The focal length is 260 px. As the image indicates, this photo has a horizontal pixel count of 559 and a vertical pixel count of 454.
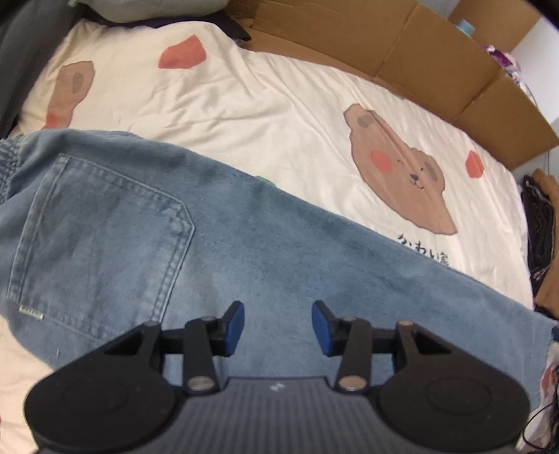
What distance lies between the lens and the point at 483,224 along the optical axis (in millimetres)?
348

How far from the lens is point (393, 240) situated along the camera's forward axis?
0.927 ft

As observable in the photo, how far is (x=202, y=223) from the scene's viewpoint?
0.735ft

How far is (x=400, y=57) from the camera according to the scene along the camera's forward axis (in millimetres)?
381

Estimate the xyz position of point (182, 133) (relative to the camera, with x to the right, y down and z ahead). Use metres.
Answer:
(-0.110, -0.128, 0.264)

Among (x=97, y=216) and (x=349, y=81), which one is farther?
(x=349, y=81)

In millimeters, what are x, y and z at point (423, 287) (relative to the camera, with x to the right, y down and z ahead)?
(179, 52, 280)

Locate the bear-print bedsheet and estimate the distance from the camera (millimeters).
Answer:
(266, 104), 310 millimeters

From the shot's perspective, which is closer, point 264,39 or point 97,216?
point 97,216

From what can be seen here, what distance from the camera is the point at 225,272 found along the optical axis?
0.225 meters

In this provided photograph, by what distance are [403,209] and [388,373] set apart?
203mm

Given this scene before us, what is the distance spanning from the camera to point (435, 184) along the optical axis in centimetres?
34.2

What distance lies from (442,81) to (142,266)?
61.4 cm

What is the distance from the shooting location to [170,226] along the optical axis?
0.210 meters

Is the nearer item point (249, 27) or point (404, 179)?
point (404, 179)

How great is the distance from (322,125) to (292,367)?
297 millimetres

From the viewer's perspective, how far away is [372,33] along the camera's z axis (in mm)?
356

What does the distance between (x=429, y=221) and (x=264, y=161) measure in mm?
235
